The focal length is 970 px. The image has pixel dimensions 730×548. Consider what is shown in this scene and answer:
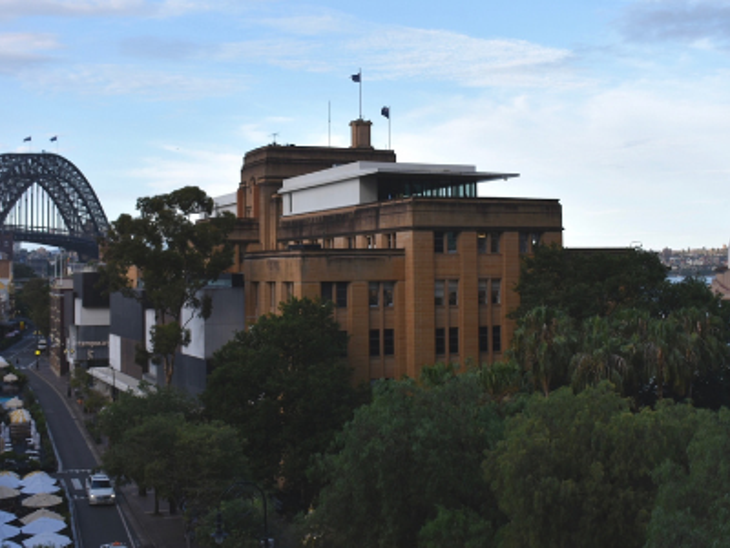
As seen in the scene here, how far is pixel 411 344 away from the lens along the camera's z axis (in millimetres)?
54396

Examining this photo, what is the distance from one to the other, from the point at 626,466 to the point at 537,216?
3286 centimetres

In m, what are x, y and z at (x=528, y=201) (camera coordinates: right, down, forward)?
(9.63, -4.25, 57.30)

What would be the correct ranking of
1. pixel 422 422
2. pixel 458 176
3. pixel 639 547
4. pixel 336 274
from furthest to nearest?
pixel 458 176 > pixel 336 274 > pixel 422 422 > pixel 639 547

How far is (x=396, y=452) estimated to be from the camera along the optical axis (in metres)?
31.3

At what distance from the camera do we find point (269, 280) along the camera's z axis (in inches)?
2253

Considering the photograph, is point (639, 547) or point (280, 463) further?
point (280, 463)

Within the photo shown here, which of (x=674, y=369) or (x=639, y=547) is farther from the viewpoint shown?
(x=674, y=369)

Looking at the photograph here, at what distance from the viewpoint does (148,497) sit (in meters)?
55.2

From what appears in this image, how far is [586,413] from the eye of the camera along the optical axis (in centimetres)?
2738

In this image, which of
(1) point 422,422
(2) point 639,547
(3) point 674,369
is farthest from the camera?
(3) point 674,369

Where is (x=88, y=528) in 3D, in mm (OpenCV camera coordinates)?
(-13543, 12470, 47214)

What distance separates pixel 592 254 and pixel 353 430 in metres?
28.5

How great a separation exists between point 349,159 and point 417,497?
4499 cm

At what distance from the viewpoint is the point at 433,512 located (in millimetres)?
30901

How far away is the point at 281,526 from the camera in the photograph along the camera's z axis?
37.2m

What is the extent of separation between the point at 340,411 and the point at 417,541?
15.1m

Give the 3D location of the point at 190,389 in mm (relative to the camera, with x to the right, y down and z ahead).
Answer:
(-11631, 7732, 64437)

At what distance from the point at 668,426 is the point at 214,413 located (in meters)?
26.1

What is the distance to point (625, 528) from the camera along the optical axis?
82.7ft

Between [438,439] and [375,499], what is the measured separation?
2.99 metres

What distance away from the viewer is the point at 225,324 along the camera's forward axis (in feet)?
202

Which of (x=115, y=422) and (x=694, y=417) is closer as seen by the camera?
(x=694, y=417)
